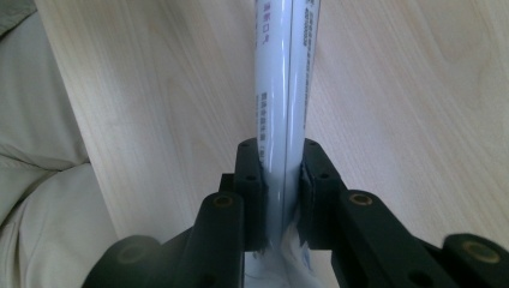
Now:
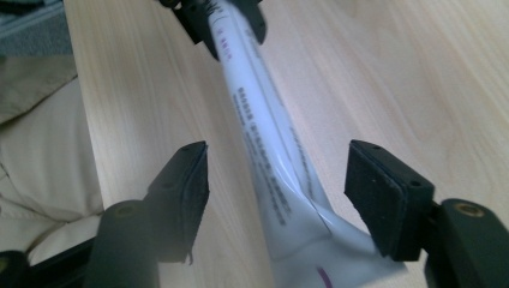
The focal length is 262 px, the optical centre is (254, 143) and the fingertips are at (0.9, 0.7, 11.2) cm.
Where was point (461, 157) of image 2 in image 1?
[495, 79]
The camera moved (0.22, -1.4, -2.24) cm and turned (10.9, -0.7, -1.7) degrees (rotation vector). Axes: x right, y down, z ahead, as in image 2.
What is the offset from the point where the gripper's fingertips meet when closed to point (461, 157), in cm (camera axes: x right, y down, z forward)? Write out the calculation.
Same point in image 1: (495, 79)
Lens distortion: small
With the camera's turn undone = (495, 79) rotated by (-10.9, 0.7, 1.7) degrees = (496, 137)
Shift in x = 496 - 461 = 35 px
Pixels from centre = 496 - 254 = 242 px
Depth = (focal length · move right - pixels from centre · move ahead) / shift = (262 · 0.22 - 242 · (-2.24)) / 35 = (57.64 - (-542.08)) / 35 = 599.72 / 35 = 17.1 cm
Right of the camera ≈ 13.7 cm
Down from the camera ≈ 0.9 cm
From the fingertips = (right, down, depth) - fingertips = (13.7, 0.9, 17.1) - (0.9, 0.7, 11.2) = (12.8, 0.2, 5.9) cm
Between the fingers? no
